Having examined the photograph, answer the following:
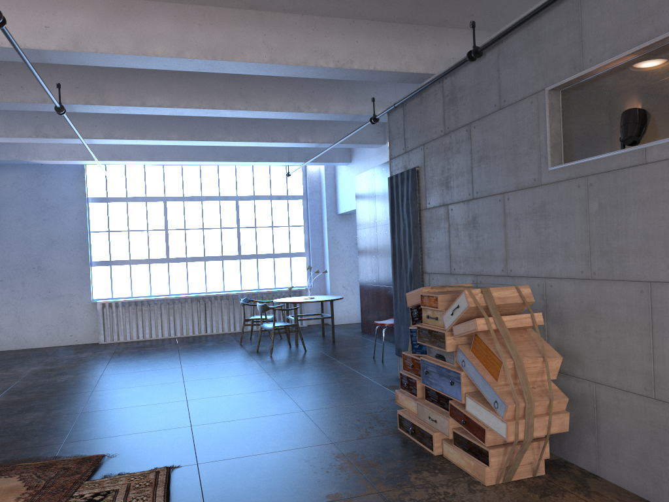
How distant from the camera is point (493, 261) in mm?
5034

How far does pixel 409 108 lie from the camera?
654 cm

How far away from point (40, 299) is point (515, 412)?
1082 cm

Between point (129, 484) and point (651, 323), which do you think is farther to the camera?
point (129, 484)

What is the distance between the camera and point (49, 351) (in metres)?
10.9

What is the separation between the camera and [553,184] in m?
4.22

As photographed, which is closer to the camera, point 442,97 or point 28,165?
point 442,97

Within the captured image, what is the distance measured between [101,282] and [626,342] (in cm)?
1096

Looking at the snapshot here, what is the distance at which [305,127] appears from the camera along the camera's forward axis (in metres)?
9.65

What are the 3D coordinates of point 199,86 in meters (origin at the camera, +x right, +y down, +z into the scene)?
(-1.98, -2.20, 7.18)

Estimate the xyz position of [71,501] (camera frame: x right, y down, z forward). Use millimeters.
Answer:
(-1904, 1577, 3834)

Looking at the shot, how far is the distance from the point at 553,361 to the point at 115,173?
423 inches

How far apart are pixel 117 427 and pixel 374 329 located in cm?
604

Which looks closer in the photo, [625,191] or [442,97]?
[625,191]

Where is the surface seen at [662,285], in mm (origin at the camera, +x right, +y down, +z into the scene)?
(1749, 128, 3333)

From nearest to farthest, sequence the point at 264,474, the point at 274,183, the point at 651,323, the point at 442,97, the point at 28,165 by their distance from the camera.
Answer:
the point at 651,323 < the point at 264,474 < the point at 442,97 < the point at 28,165 < the point at 274,183

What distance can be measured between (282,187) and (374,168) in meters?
3.31

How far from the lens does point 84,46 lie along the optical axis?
5106 mm

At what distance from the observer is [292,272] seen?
1332cm

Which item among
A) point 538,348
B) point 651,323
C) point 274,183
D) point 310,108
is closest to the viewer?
point 651,323

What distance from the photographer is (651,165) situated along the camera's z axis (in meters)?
3.37

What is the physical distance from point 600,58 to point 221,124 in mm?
6710

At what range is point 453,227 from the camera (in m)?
5.69
